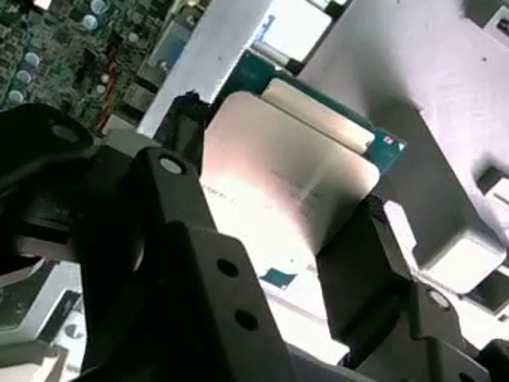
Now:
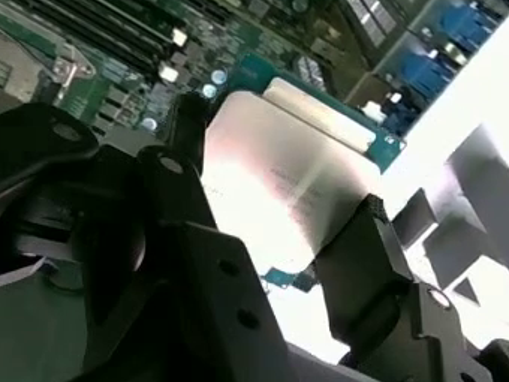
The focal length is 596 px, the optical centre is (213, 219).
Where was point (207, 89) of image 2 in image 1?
[90, 20]
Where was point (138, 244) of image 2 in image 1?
on the gripper
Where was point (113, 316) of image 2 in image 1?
on the gripper
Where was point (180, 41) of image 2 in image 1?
out of view
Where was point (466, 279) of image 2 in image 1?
hidden
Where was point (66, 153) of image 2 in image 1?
on the gripper
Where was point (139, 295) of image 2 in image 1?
on the gripper
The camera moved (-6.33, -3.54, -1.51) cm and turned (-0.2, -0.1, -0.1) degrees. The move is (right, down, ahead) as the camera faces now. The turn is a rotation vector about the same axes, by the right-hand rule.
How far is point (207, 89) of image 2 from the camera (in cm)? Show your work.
In image 1: (90, 20)
Lens distortion: small
Without the rotation = (90, 20) rotated by (0.2, 0.1, 0.1) degrees = (91, 18)
Shift in x = 91 − 207 = -116 px
Pixels from centre = 91 − 213 = -122 px
Depth = (focal length × move right − pixels from centre × move ahead) / shift = (596 × (-6.33) − (-122) × (-1.51)) / (-116) = (-3772.68 − 184.22) / (-116) = -3956.9 / (-116) = 34.1 cm
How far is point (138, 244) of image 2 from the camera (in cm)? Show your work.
In image 1: it moves with the camera, so can't triangulate
Estimated depth ≈ 10.8 cm
